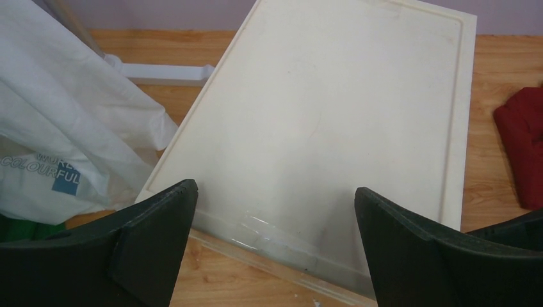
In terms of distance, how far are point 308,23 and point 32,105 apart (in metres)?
0.182

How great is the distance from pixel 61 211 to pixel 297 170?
14.26 inches

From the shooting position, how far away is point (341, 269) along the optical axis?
0.450 feet

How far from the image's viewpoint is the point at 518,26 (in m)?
0.537

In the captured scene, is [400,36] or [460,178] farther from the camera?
[400,36]

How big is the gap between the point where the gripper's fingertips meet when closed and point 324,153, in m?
0.040

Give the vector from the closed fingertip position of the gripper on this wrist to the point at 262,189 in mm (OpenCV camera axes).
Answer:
(-7, 0, 6)

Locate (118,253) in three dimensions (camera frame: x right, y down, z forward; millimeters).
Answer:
(-44, 27, 77)

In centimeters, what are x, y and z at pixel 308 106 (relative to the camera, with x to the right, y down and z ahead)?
(2.1, -3.3, 18.0)

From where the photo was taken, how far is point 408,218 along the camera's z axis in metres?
0.097

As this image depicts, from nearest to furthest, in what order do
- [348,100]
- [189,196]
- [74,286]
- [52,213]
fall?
[74,286]
[189,196]
[348,100]
[52,213]

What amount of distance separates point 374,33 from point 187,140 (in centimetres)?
16.0

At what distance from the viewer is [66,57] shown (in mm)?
148

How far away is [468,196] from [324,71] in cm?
35.2

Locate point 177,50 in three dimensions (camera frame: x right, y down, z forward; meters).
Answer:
(-0.183, -0.197, 0.511)

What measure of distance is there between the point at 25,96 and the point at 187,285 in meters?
0.288

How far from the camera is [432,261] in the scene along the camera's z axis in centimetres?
7.6

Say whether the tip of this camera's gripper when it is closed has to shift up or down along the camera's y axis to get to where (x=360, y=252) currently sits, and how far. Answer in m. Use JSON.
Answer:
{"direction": "down", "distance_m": 0.031}

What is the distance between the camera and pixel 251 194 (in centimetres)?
15.4

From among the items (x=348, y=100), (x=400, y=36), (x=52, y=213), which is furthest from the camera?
(x=52, y=213)

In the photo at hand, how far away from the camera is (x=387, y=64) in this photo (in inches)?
7.74

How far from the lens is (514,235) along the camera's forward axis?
178mm

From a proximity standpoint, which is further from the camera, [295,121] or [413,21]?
[413,21]

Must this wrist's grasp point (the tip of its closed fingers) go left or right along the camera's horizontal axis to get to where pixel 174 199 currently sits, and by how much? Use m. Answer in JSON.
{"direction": "left", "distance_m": 0.043}

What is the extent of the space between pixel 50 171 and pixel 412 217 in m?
0.438

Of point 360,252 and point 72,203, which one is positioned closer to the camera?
point 360,252

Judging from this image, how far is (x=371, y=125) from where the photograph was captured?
6.87 inches
